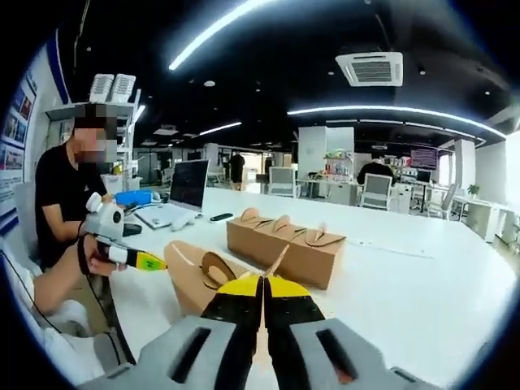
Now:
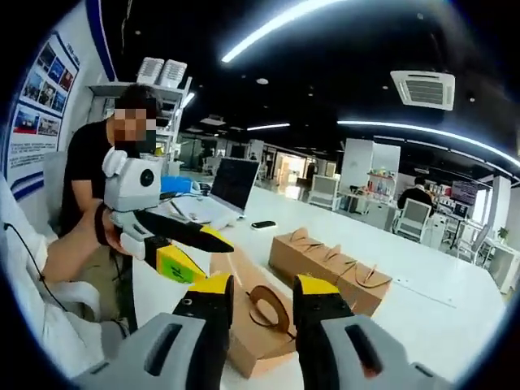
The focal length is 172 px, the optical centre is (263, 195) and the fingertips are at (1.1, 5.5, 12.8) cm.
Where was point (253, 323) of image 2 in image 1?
[207, 288]
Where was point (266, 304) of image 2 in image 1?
[216, 270]
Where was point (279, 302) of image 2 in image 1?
[227, 268]
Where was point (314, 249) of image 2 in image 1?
[265, 225]
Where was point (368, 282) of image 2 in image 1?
[318, 242]
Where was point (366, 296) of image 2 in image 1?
[319, 256]
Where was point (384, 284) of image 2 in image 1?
[336, 242]
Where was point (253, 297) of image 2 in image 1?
[205, 268]
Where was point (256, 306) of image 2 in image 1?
[208, 275]
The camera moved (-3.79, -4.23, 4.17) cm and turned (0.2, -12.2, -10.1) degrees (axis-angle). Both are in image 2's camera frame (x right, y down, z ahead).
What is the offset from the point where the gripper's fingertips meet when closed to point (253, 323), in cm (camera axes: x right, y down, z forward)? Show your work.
Same point in image 1: (207, 288)
Lens distortion: too large to triangulate
Estimated depth ≈ 15.3 cm
Right of the camera ≈ -1.0 cm
Down from the camera ≈ 14.3 cm
Offset = (right, down, depth) − fingertips = (-1.0, 14.3, 15.3) − (1.1, 5.5, 12.8) = (-2.1, 8.8, 2.5) cm
Between the fingers? no
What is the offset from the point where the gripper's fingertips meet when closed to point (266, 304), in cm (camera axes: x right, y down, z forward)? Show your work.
Same point in image 1: (216, 270)
Lens distortion: too large to triangulate
Estimated depth ≈ 18.4 cm
Right of the camera ≈ 0.4 cm
Down from the camera ≈ 13.6 cm
Offset = (right, down, depth) − fingertips = (0.4, 13.6, 18.4) − (1.1, 5.5, 12.8) = (-0.7, 8.1, 5.6) cm
Between the fingers? no
